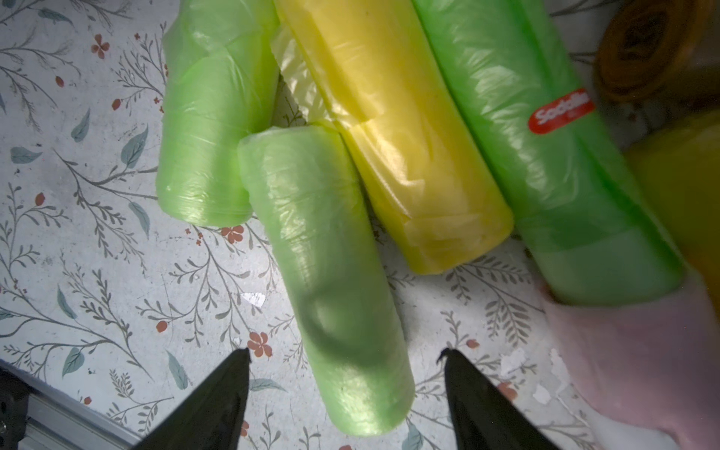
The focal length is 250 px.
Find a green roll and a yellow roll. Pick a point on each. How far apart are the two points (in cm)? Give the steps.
Green roll: pixel (301, 182), depth ~ 10.3 cm
Yellow roll: pixel (441, 208), depth ~ 9.8 cm
Difference in the image plane ~ 5.6 cm
Depth difference = 10.3 - 9.8 = 0.5 cm
Distance = sqrt(difference in the image plane**2 + depth difference**2) = sqrt(5.6**2 + 0.5**2) = 5.6 cm
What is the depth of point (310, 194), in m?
0.10
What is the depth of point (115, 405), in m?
0.20
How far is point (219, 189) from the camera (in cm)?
11.6
